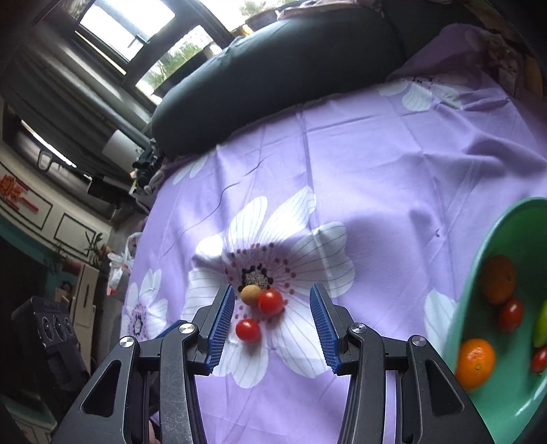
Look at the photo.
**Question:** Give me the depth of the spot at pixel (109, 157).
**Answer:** About 33 inches.

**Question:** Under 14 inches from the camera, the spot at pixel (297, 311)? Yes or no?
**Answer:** yes

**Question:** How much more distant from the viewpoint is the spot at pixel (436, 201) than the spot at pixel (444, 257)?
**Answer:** The spot at pixel (436, 201) is farther by 1 inch.

